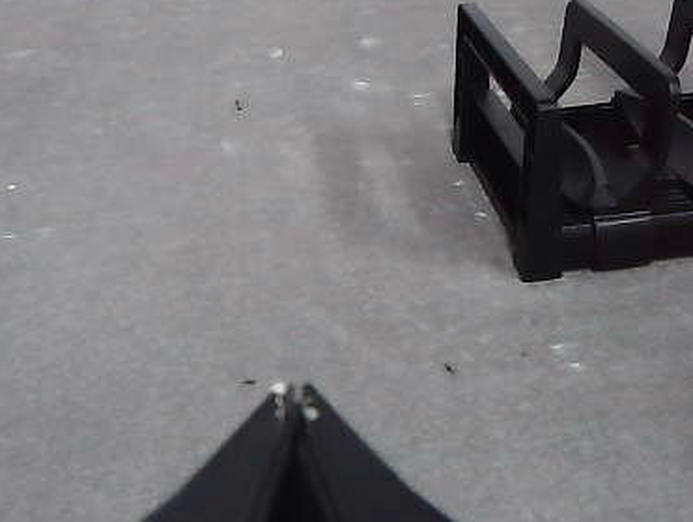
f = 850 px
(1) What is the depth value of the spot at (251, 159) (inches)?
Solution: 17.7in
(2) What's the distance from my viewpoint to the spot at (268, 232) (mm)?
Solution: 389mm
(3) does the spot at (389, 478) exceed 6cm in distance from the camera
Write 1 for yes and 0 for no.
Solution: 1
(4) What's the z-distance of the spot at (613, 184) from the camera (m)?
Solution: 0.363m
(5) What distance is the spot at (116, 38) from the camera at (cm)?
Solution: 61.4cm
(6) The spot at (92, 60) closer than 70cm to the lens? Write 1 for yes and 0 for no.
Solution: 1
